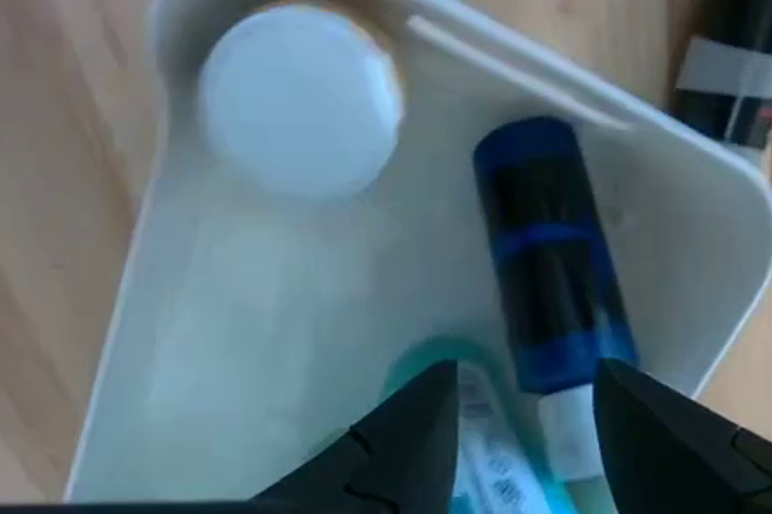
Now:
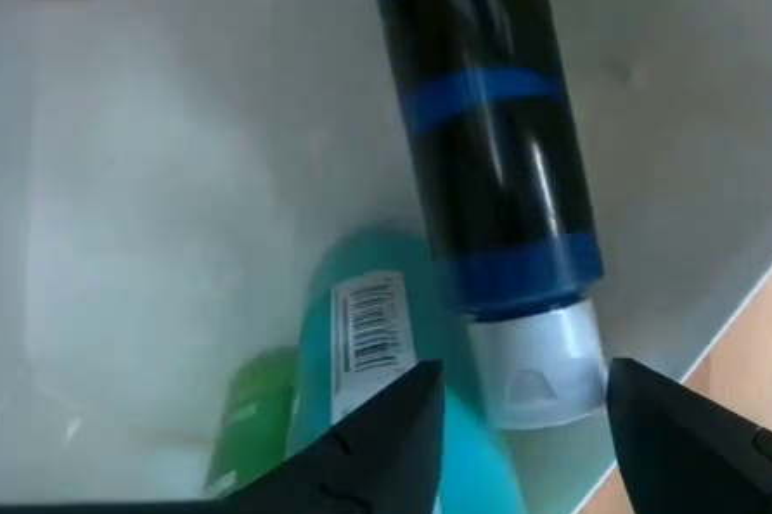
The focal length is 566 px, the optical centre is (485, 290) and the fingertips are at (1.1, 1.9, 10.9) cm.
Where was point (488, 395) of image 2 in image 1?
[550, 452]
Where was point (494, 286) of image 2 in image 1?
[552, 366]
